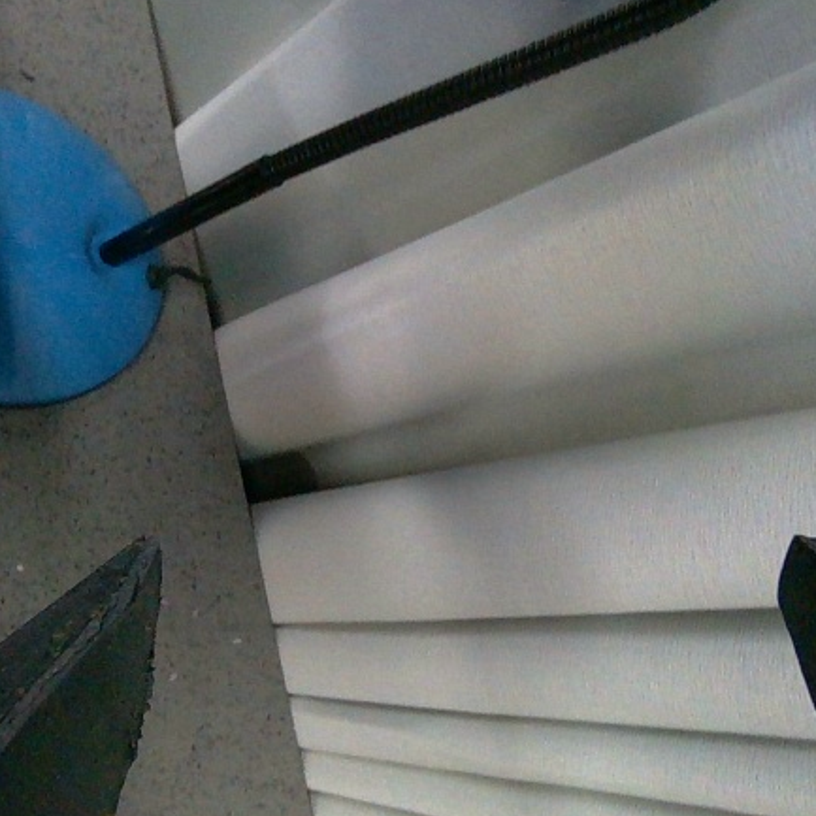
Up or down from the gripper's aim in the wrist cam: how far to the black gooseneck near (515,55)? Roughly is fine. up by 5 cm
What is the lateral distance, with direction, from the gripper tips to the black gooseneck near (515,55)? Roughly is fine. right by 2 cm
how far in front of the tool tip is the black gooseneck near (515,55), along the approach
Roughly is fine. 14 cm
